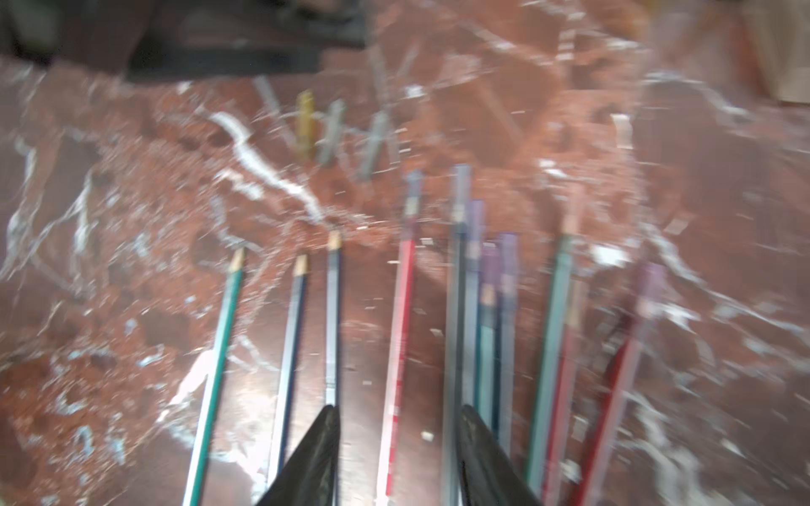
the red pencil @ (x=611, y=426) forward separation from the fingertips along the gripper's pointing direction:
4 centimetres
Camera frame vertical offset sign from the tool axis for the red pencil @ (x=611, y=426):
Down
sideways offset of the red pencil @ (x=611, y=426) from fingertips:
12 centimetres right
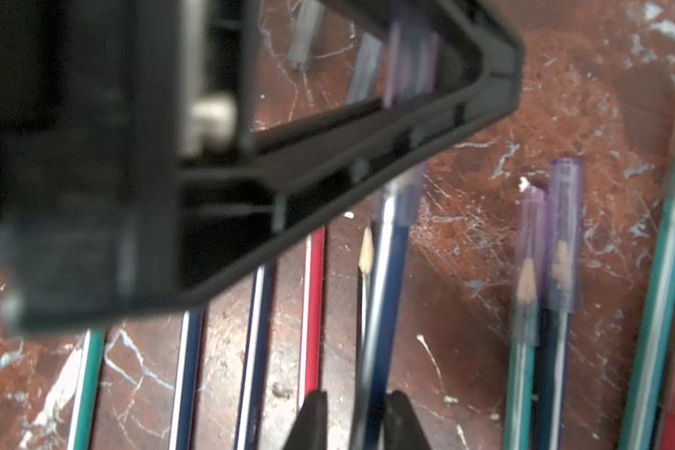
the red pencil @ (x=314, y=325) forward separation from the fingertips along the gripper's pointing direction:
5 centimetres
